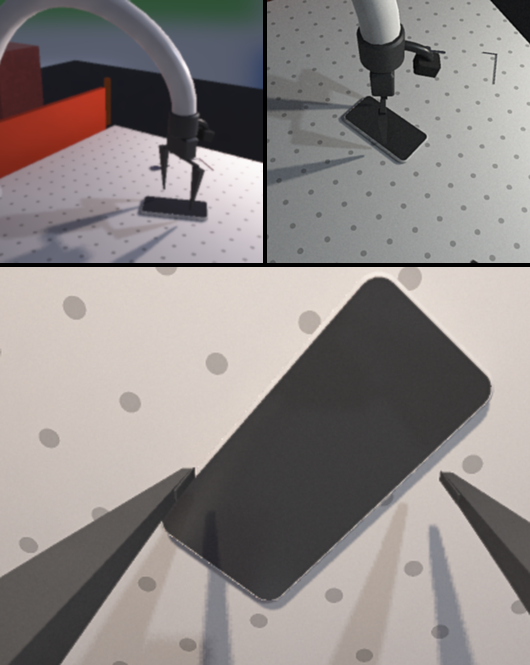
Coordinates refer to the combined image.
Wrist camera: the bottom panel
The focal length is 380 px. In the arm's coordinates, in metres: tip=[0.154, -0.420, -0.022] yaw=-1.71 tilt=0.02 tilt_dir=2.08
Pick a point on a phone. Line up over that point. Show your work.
Phone: at (330, 439)
Spot straight below the gripper: (319, 455)
Offset right in the picture ≈ 0.004 m
Offset up in the picture ≈ 0.008 m
Picture right, in the arm's axes = (cos(yaw), sin(yaw)) = (cos(-1.71), sin(-1.71)) = (-0.139, -0.990)
Picture up, in the arm's axes = (-sin(yaw), cos(yaw)) = (0.990, -0.139)
Move = offset right * picture right + offset up * picture up = 0.004 * (-0.139, -0.990) + 0.008 * (0.990, -0.139) = (0.007, -0.005) m
Target = tip + move = (0.154, -0.420) + (0.007, -0.005) = (0.161, -0.425) m
Length of the move = sqrt(0.007^2 + (-0.005)^2) = 0.009 m
Lined up to begin with (within 0.02 m)? 0.009 < 0.02, so yes
